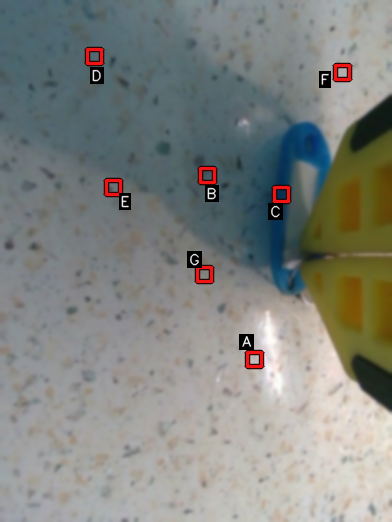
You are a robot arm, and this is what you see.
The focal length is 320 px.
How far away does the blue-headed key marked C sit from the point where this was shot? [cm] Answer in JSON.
{"answer_cm": 9.1}
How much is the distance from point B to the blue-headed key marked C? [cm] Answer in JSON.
{"answer_cm": 2.2}
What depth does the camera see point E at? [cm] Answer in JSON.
{"answer_cm": 7.9}
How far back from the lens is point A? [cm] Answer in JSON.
{"answer_cm": 9.6}
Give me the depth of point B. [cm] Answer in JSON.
{"answer_cm": 8.6}
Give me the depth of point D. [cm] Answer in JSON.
{"answer_cm": 7.4}
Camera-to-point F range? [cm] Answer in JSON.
{"answer_cm": 9.5}
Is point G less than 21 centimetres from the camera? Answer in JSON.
{"answer": true}
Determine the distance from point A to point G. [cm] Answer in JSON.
{"answer_cm": 3.1}
